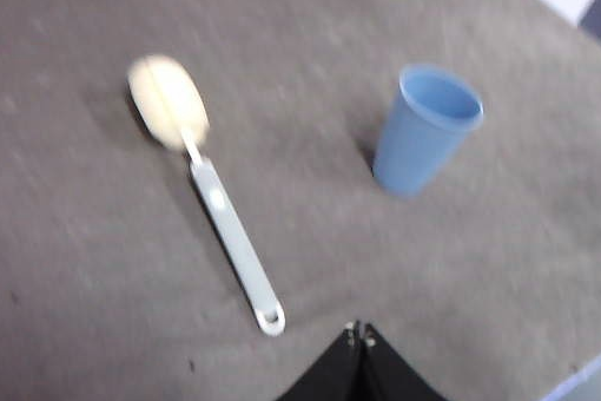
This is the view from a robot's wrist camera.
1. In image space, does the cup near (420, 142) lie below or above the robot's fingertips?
In the photo, the cup near (420, 142) is above the robot's fingertips.
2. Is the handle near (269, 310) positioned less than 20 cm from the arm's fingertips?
no
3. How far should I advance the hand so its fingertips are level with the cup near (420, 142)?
Roughly 14.4 in.
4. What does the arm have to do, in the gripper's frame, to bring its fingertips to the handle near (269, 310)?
The gripper should go 2.7 in to the left, 4.7 in down and 9.3 in forward.
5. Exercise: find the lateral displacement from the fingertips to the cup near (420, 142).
It's 2.1 in to the right.
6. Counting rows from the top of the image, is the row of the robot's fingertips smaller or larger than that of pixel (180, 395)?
The row number is smaller for the robot's fingertips.
